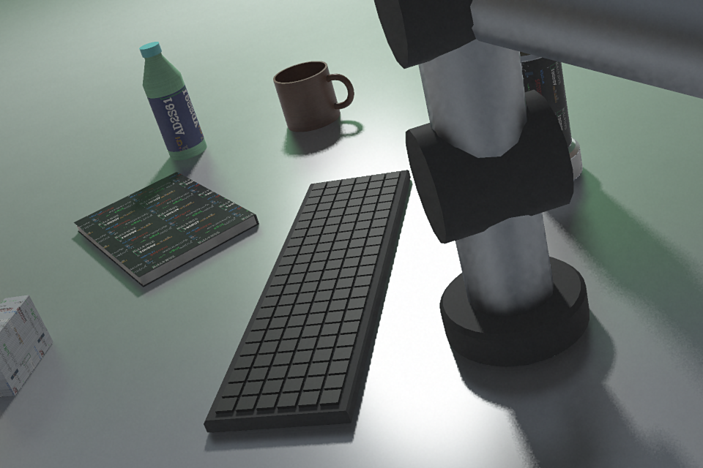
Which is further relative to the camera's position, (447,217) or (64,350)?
(64,350)

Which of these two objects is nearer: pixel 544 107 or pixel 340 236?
pixel 544 107

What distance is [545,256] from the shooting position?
721 millimetres

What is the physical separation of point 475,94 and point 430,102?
4.0 centimetres

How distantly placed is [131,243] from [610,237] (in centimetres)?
57.6

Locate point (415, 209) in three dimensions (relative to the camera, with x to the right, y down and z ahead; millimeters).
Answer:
(74, -28, 1006)

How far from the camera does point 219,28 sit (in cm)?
197.7

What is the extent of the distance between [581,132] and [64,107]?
1.092 metres

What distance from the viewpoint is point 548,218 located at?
916 millimetres

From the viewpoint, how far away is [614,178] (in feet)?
3.128

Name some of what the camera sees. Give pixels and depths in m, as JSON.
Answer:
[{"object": "keyboard", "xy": [315, 311], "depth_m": 0.842}, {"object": "bottle", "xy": [171, 105], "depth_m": 1.283}]

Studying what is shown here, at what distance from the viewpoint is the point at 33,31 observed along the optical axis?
2499 millimetres

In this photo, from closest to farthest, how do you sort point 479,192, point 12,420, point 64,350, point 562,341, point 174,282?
point 479,192
point 562,341
point 12,420
point 64,350
point 174,282

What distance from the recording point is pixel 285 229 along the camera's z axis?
1044 mm

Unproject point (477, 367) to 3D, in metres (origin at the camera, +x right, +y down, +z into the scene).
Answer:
(0.107, 0.113, 0.738)

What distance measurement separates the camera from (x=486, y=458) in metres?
0.645

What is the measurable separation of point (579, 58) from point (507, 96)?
0.083 m

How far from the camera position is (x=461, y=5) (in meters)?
0.572
